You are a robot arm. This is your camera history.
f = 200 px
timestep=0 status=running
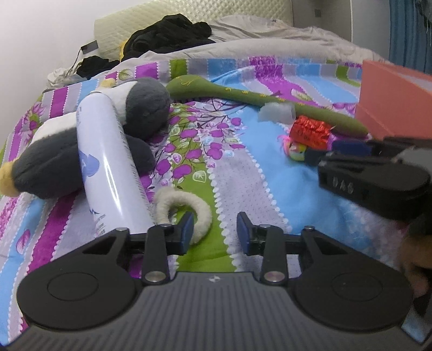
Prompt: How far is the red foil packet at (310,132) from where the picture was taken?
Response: about 248 millimeters

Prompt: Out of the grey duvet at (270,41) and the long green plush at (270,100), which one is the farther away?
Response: the grey duvet

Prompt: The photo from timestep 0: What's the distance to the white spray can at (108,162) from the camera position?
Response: about 173 millimeters

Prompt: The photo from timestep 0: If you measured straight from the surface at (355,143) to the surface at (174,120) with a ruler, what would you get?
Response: about 286 millimeters

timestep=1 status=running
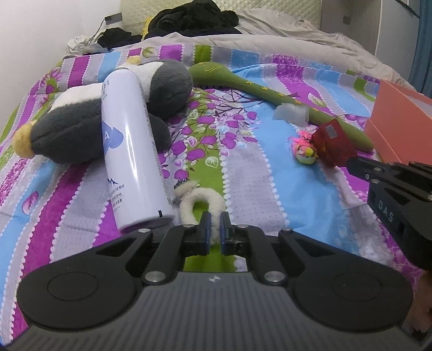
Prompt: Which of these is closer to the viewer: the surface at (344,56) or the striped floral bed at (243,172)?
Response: the striped floral bed at (243,172)

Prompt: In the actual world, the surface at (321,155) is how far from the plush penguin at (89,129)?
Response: about 309 millimeters

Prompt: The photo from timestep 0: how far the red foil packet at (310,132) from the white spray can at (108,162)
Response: about 247 millimeters

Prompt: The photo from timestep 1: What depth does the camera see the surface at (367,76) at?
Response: about 490 millimeters

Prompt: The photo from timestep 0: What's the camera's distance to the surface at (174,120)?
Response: about 346 millimeters

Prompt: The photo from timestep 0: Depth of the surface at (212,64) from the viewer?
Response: about 505 millimeters

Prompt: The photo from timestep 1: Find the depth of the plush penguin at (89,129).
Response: about 222 millimeters

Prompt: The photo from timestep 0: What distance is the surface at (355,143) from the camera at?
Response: about 169 millimeters

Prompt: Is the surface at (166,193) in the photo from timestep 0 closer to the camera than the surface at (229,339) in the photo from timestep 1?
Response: nope

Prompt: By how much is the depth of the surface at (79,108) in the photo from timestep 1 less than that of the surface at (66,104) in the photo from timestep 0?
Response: 276 millimeters

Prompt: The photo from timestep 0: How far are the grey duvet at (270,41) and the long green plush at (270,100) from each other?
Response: about 360 millimeters

